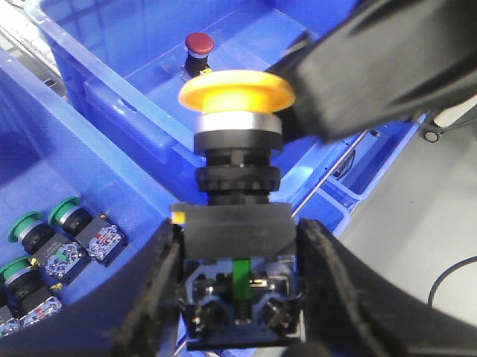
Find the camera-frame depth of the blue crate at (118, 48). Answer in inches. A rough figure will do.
19

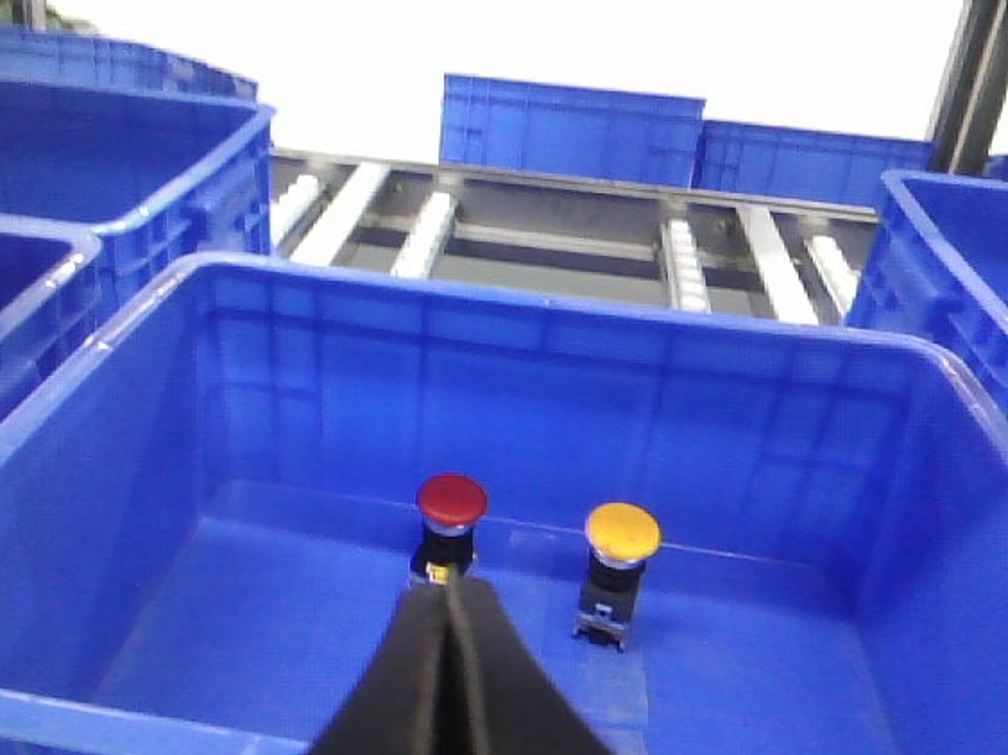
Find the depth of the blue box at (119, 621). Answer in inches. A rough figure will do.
18

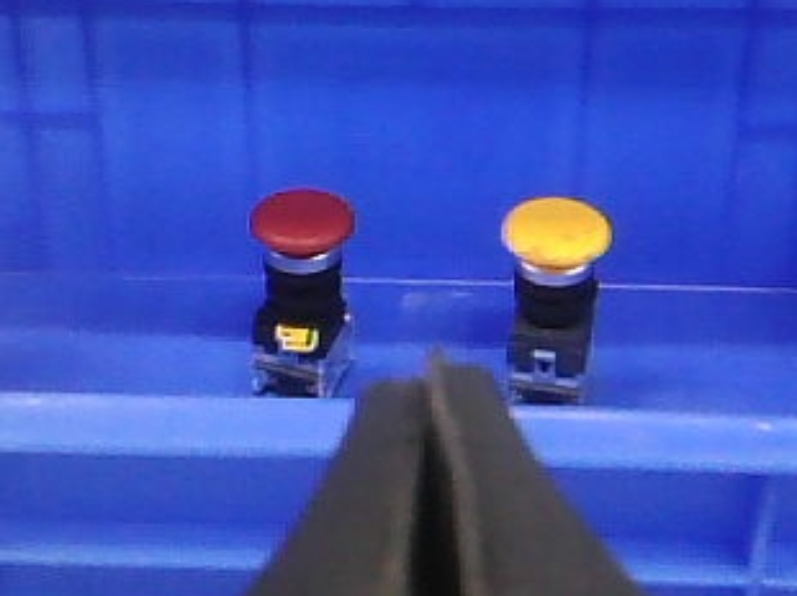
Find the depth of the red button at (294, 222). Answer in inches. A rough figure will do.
18

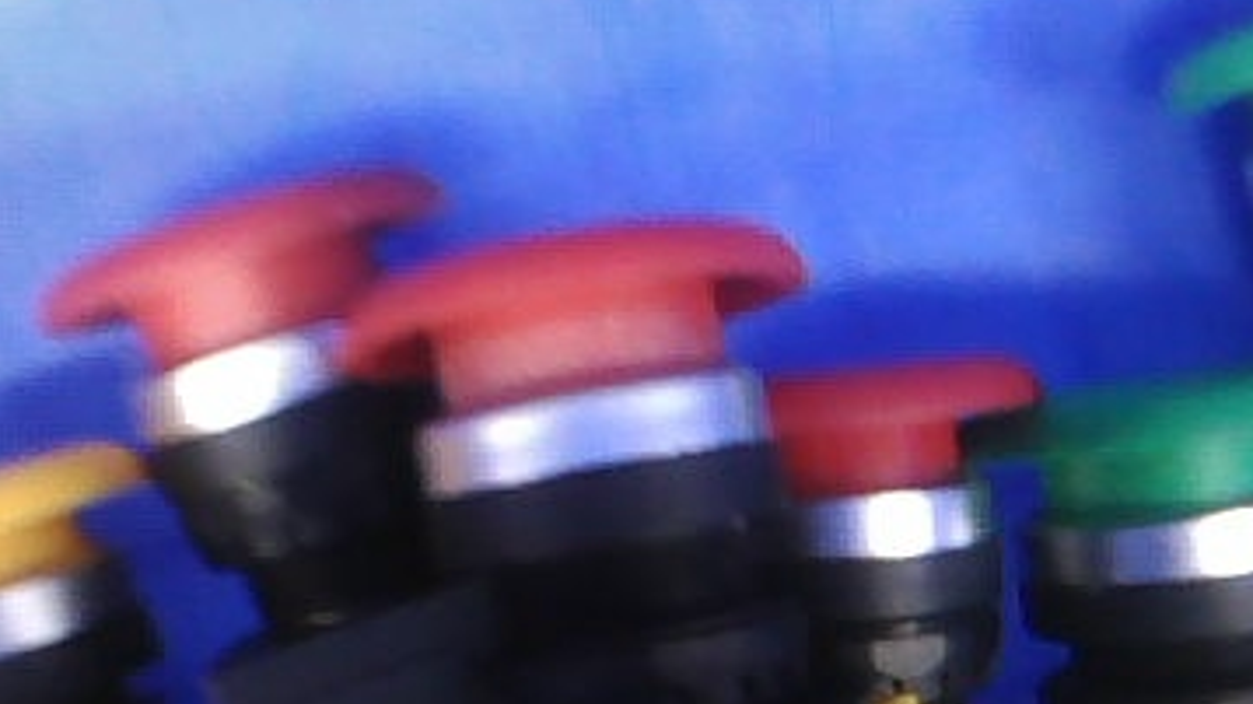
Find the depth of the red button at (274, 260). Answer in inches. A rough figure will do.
6

